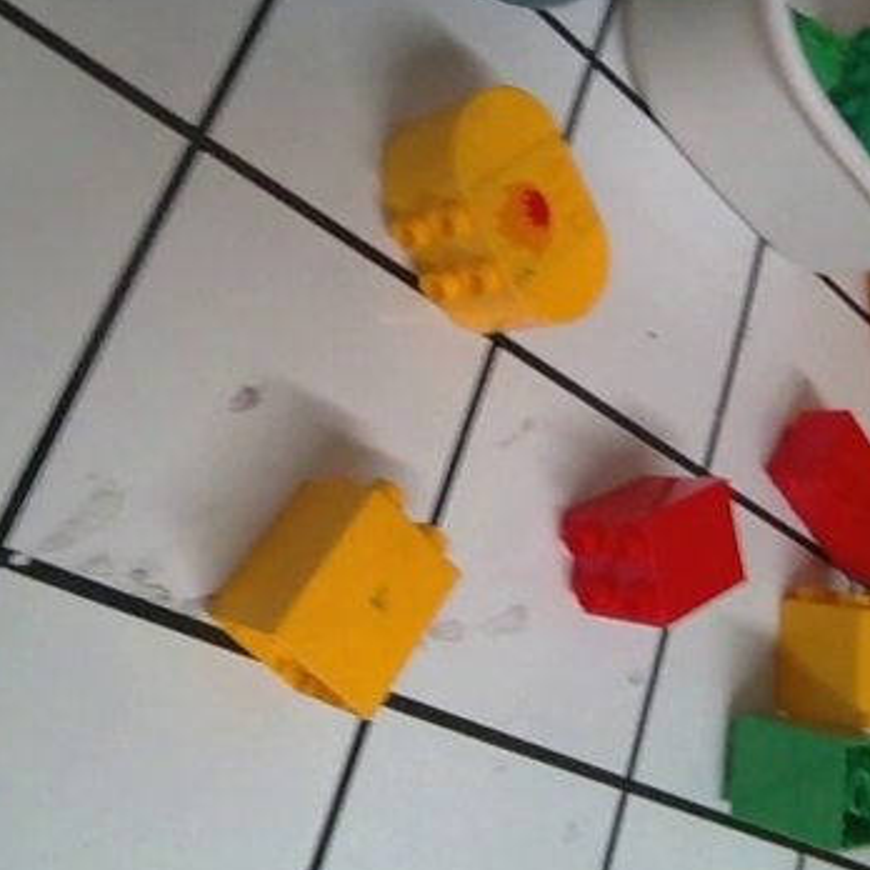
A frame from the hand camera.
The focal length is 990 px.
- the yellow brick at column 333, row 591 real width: 4.3 centimeters
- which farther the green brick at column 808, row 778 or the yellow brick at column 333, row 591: the green brick
